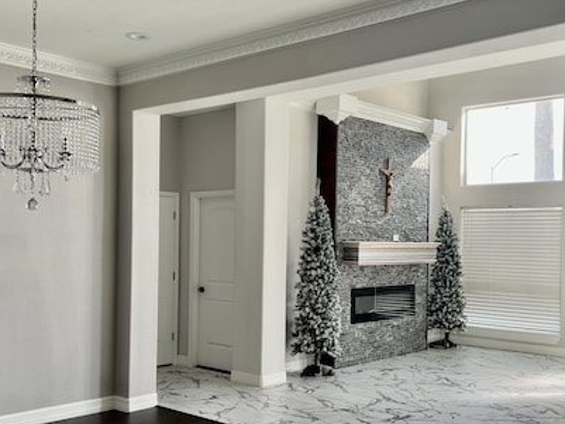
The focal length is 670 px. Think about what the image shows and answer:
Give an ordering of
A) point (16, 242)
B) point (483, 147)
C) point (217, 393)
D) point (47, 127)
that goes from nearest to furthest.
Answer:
point (47, 127), point (16, 242), point (217, 393), point (483, 147)

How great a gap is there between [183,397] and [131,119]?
8.41 ft

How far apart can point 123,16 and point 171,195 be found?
3482mm

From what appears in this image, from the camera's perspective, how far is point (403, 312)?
868cm

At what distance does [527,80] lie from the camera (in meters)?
8.88

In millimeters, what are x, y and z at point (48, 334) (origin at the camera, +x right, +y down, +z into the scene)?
(-1865, 979, 5326)

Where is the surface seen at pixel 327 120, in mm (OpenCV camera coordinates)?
(507, -1027, 7602)

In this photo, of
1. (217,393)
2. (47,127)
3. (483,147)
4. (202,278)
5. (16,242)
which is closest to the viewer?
(47,127)

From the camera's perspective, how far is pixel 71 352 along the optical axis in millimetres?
5474

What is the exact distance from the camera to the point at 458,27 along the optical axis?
3.70 metres

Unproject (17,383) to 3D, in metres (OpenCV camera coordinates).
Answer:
(-2.04, 1.32, 5.12)

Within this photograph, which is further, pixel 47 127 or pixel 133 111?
pixel 133 111

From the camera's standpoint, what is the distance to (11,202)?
201 inches

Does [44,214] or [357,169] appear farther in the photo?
[357,169]

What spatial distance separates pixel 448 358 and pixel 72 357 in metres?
4.78

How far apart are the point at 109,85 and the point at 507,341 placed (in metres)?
6.13

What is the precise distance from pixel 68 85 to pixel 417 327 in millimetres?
5543

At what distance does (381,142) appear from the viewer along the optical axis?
27.1ft

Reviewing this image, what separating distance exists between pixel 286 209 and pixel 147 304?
6.07 ft

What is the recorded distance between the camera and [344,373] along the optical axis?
7.28 meters

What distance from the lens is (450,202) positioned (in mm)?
9545

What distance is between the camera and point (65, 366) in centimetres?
544

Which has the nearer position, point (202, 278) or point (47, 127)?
point (47, 127)
